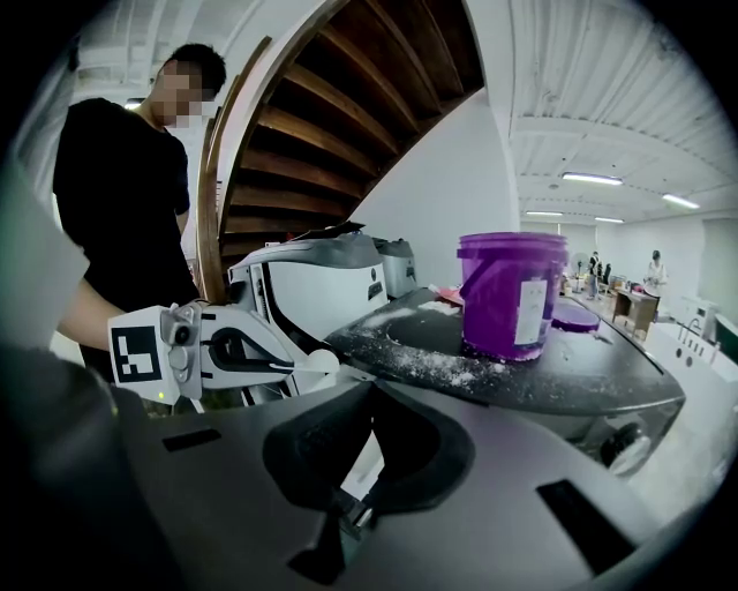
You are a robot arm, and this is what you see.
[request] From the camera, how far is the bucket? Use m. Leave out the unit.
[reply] 0.18
